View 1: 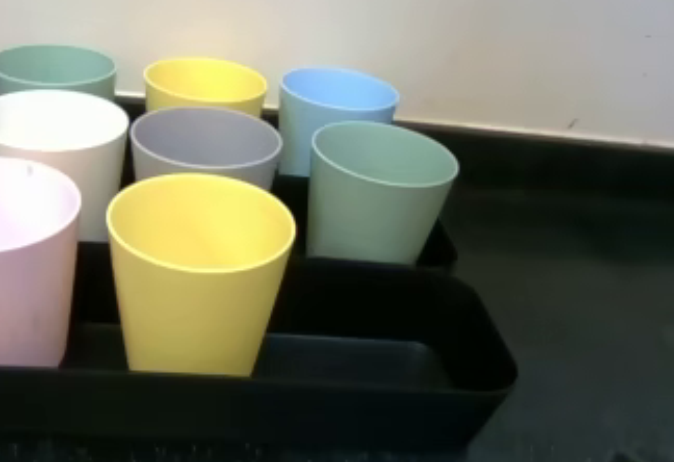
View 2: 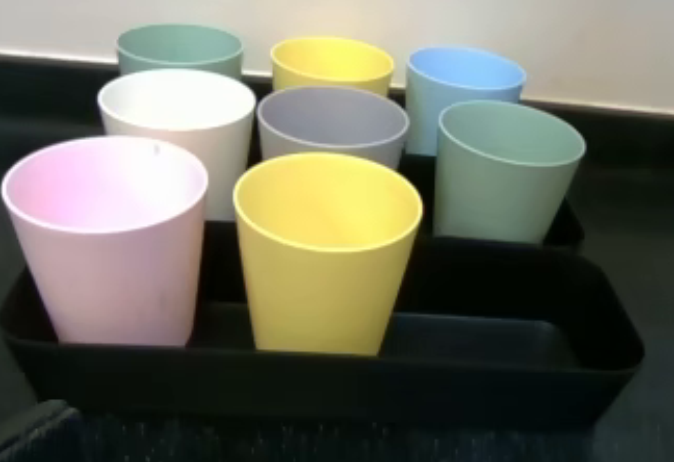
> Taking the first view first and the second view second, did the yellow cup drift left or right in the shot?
right
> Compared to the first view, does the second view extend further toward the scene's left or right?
left
